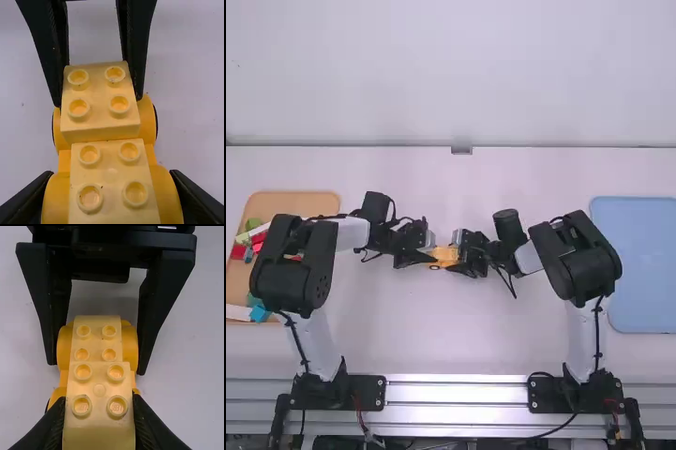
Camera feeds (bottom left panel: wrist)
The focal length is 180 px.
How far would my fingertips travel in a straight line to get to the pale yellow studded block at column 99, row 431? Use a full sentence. The gap between the jaw tips and the pale yellow studded block at column 99, row 431 is about 1.5 cm.
